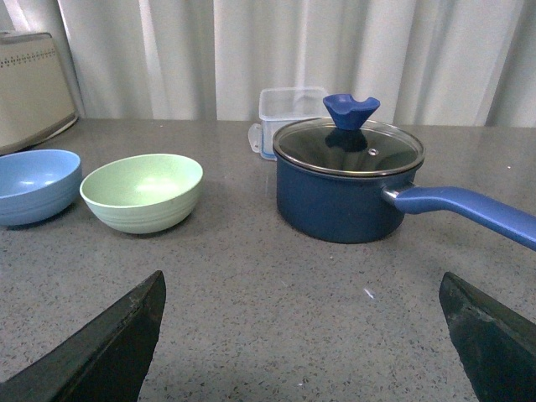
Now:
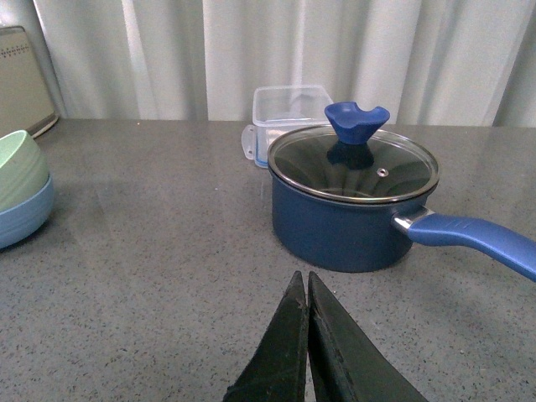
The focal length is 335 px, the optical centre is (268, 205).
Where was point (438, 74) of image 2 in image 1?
[432, 77]
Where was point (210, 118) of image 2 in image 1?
[218, 118]
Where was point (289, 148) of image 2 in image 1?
[293, 136]
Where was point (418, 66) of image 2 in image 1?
[413, 70]
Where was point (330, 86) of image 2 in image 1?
[331, 88]
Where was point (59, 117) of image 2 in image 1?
[79, 116]
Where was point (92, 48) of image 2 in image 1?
[111, 53]
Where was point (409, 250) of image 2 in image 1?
[399, 225]
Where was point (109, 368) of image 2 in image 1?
hidden
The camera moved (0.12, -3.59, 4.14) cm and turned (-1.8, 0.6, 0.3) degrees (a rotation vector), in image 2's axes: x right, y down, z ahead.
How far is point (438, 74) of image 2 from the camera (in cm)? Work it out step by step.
In image 1: (432, 77)
Lens distortion: small
Corrected for the turn = (432, 77) rotated by (1.8, -0.6, -0.3) degrees = (429, 65)
Shift in x = 429 - 438 = -9 px, too small to triangulate
Depth by eye: about 65.8 cm
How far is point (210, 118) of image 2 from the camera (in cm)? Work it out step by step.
In image 1: (218, 118)
Lens distortion: small
Corrected for the turn = (218, 118) rotated by (1.8, -0.6, -0.3) degrees = (213, 107)
Shift in y = 107 - 118 = -11 px
Pixels from centre = 107 - 205 = -98 px
Depth = (focal length * move down - pixels from centre * move ahead) / shift = (335 * (-3.59) - (-98) * 4.14) / (-11) = (-1202.65 - (-405.72)) / (-11) = -796.93 / (-11) = 72.4 cm
